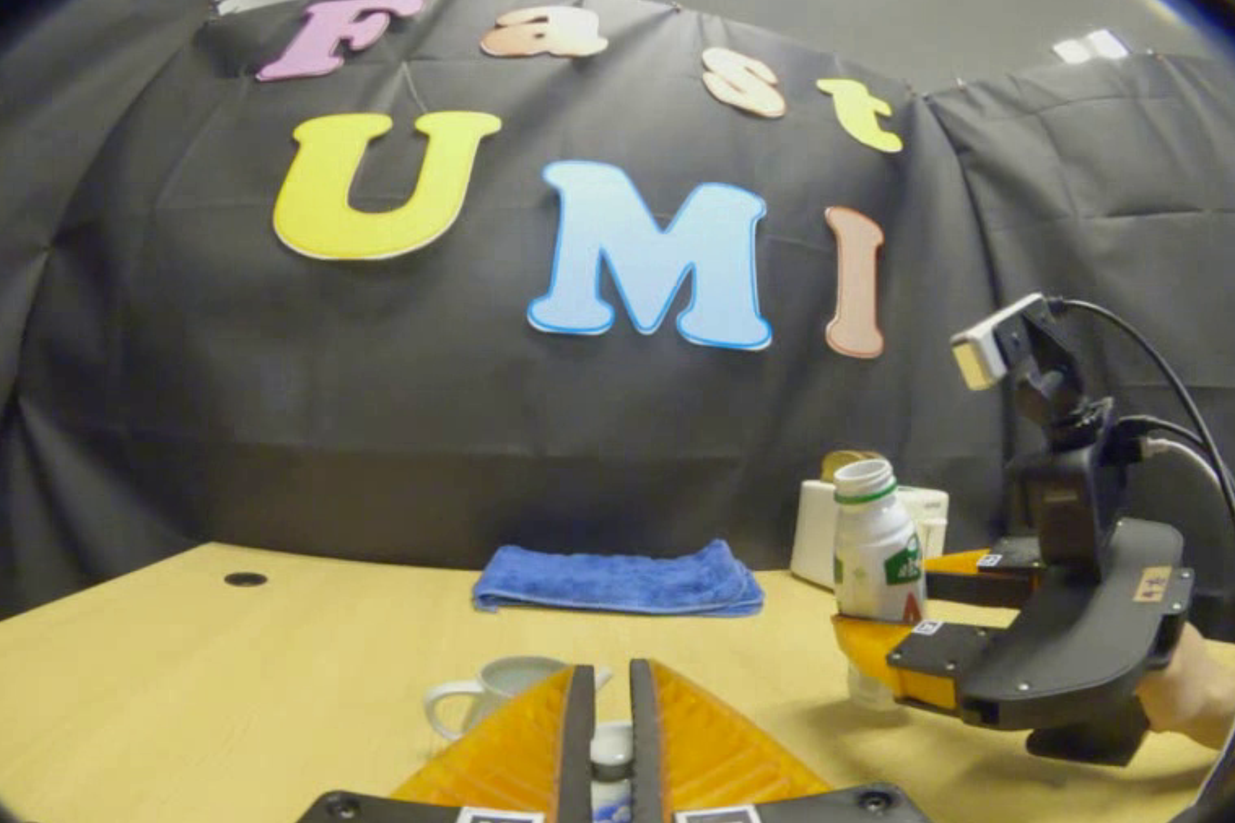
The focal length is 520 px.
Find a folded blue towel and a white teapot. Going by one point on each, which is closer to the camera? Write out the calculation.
Folded blue towel: pixel (615, 579), depth ≈ 64.4 cm
White teapot: pixel (485, 688), depth ≈ 28.2 cm
Compare the depths: 28.2 < 64.4
Closer to the camera: white teapot
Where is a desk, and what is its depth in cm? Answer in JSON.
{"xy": [209, 690], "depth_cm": 28.8}
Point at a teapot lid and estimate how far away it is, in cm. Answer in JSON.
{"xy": [612, 744], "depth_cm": 9.6}
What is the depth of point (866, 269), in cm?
83.5
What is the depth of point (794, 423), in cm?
80.0
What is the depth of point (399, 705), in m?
0.345
